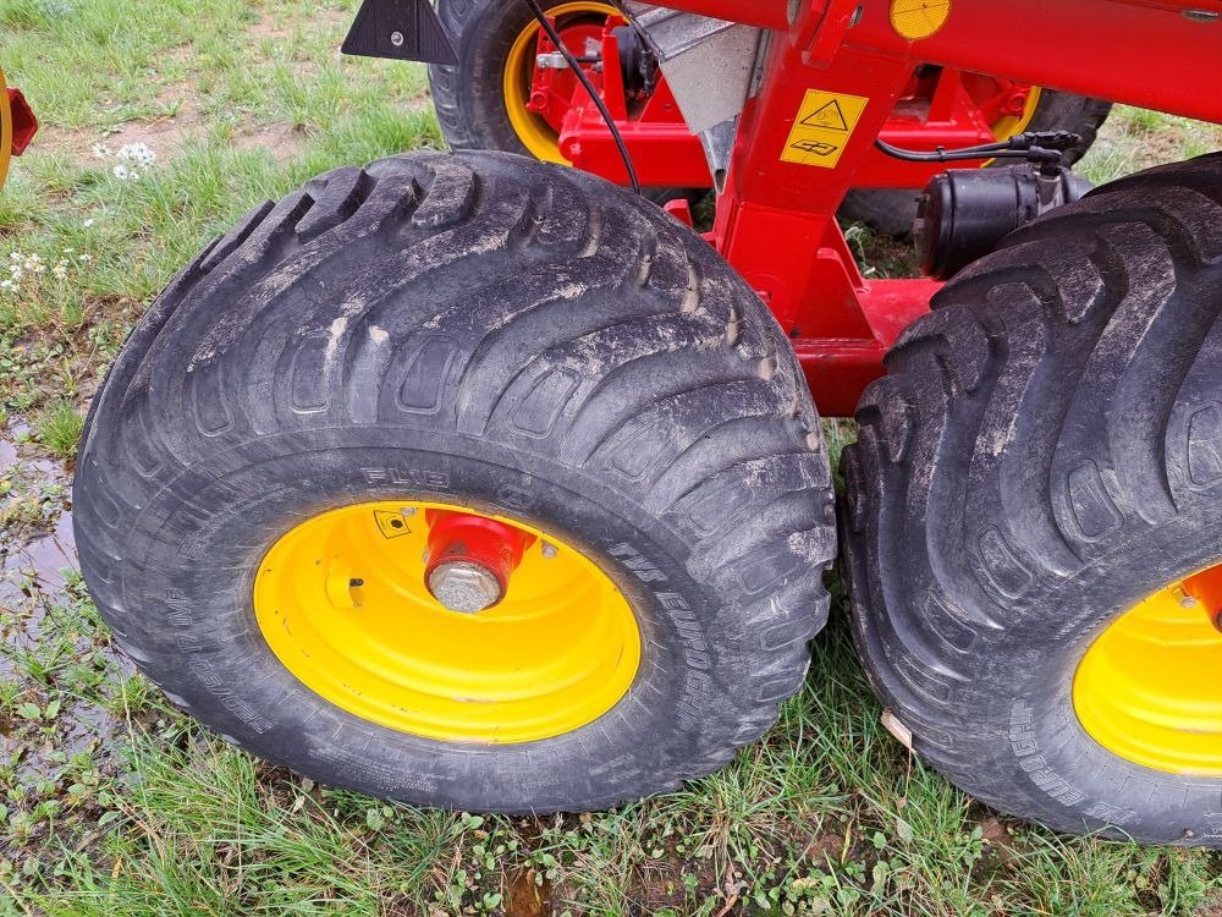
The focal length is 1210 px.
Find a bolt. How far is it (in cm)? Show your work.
Pixel: (464, 586)
Edge pixels: (429, 578), (500, 594)
Size in pixels = sqrt((500 - 429)^2 + (594 - 578)^2) = 73 px
Physical size: about 11.8 cm
Depth = focal length * physical size / size in pixels = 1210 * 11.8 / 73 = 195.6 cm
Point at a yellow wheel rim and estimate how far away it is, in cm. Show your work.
Pixel: (434, 648)
Edge pixels: (254, 586), (636, 674)
Size in pixels = sqrt((636 - 254)^2 + (674 - 586)^2) = 392 px
Physical size: about 69.1 cm
Depth = focal length * physical size / size in pixels = 1210 * 69.1 / 392 = 213.3 cm
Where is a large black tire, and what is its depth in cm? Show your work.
Pixel: (489, 422)
Edge pixels: (98, 404), (831, 514)
Size in pixels = sqrt((831 - 98)^2 + (514 - 404)^2) = 741 px
Physical size: about 106.4 cm
Depth = focal length * physical size / size in pixels = 1210 * 106.4 / 741 = 173.7 cm
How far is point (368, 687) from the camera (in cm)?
212.4
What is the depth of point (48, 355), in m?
3.15
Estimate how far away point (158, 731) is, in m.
2.31
